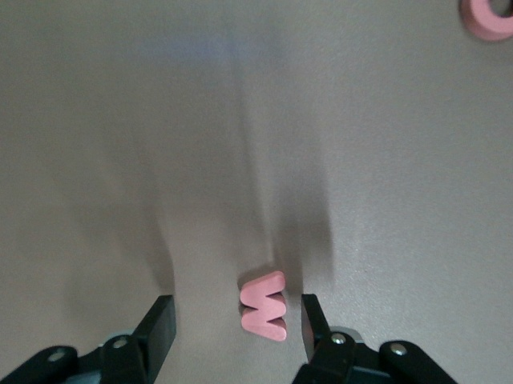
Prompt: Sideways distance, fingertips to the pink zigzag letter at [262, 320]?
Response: Right: 0.5 in

